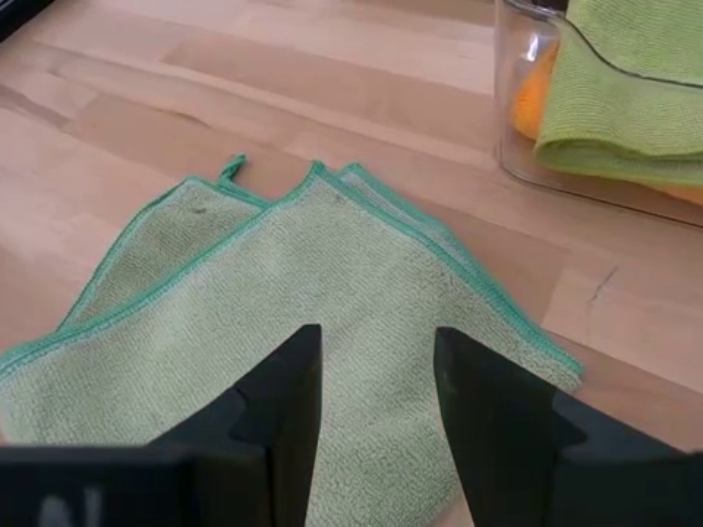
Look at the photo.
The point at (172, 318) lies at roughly 24.8 centimeters from the camera.
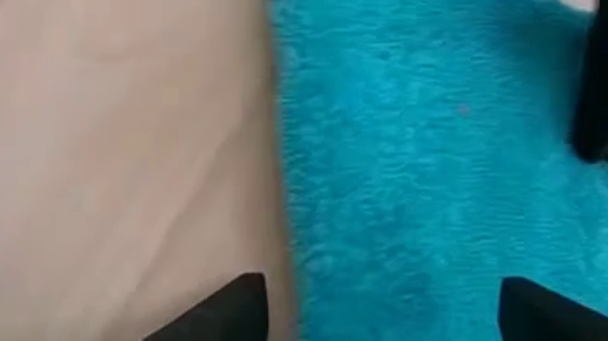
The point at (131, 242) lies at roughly 9.2 centimeters from the camera.
